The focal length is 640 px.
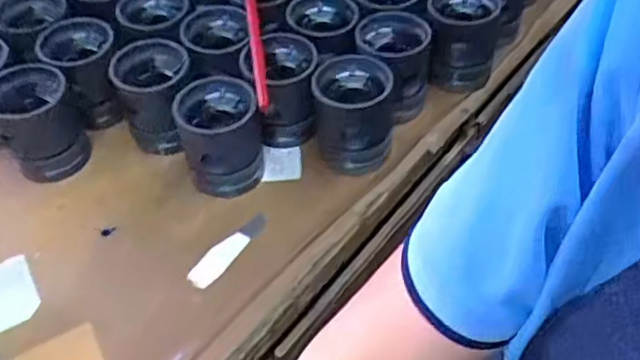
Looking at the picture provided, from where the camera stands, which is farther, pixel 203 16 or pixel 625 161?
pixel 203 16

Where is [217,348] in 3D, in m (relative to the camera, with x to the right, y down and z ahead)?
(-0.101, 0.166, 0.630)

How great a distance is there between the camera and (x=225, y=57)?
797 millimetres

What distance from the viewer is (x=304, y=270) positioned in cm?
70.8

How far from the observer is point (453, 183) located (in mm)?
314

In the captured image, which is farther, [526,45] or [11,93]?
[526,45]

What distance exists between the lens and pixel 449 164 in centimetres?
88.0

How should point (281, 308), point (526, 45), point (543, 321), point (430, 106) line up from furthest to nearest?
point (526, 45)
point (430, 106)
point (281, 308)
point (543, 321)

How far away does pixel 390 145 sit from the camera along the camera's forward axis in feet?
2.634

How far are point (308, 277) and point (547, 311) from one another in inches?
18.28

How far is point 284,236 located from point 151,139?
0.721 feet

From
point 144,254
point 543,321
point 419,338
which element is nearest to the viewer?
point 543,321

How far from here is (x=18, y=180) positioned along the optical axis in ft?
2.768

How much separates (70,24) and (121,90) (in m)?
0.158

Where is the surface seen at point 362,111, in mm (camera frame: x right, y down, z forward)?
(50, -82, 760)

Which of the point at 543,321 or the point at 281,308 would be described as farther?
the point at 281,308

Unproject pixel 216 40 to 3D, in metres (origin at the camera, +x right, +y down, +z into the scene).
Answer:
(-0.149, -0.200, 0.918)

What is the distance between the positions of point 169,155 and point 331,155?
214 mm

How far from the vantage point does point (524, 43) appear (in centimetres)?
94.9

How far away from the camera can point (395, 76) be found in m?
0.786

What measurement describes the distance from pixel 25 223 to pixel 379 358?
0.620 meters

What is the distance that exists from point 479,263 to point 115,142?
61.7 cm

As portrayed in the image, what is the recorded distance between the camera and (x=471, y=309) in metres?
0.279
